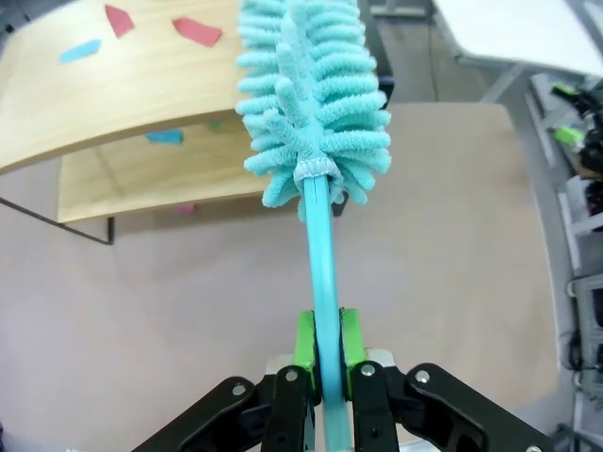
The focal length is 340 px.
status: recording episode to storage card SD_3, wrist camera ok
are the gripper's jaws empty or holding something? holding something
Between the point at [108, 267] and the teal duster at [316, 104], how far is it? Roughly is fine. 21in
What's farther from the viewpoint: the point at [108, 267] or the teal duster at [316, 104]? the point at [108, 267]
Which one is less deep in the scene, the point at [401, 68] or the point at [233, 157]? the point at [233, 157]
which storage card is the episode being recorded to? SD_3
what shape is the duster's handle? long, straight and thin
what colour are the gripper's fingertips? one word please green
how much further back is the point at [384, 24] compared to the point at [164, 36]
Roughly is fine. 55in
